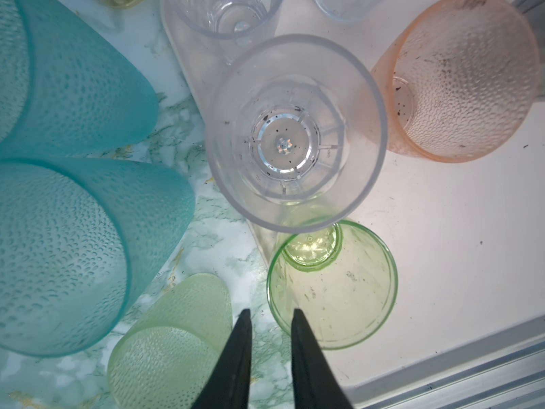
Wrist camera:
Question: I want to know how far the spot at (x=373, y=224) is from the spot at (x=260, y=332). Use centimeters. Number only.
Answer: 14

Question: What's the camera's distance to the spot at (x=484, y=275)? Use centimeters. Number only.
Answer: 22

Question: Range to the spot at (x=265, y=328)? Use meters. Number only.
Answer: 0.23

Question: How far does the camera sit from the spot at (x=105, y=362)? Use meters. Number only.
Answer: 0.24

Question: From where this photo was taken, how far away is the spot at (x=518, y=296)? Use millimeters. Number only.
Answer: 221

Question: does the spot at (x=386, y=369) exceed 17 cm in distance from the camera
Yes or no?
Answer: yes

